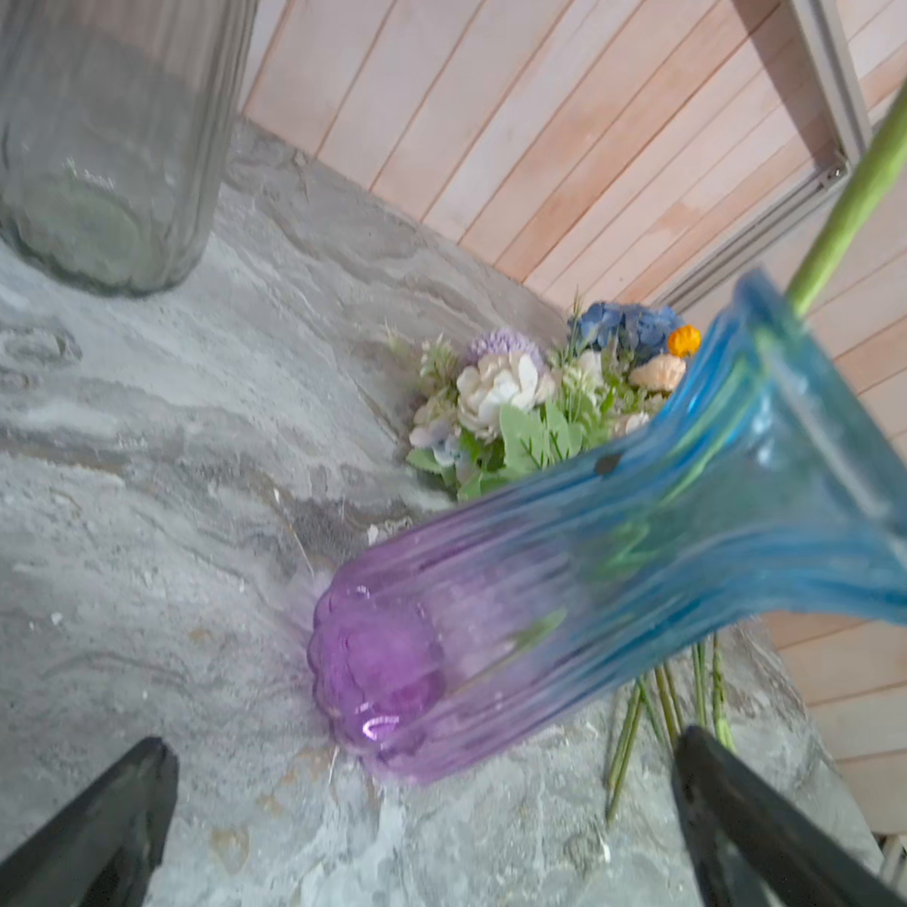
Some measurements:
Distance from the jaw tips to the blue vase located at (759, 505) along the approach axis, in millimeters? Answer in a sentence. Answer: In the gripper's forward direction, the gap from the tips to the blue vase located at (759, 505) measures 44 millimeters.
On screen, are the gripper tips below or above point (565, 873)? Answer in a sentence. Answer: The gripper tips appear above point (565, 873) in the photo.
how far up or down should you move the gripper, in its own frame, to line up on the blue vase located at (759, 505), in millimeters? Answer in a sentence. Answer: In the gripper's frame, the vertical correction needed to align with the blue vase located at (759, 505) is 24 millimeters up.
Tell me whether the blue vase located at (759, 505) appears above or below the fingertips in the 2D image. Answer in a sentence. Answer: The blue vase located at (759, 505) appears above the fingertips in the 2D image.
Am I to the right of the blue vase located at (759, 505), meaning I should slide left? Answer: nope
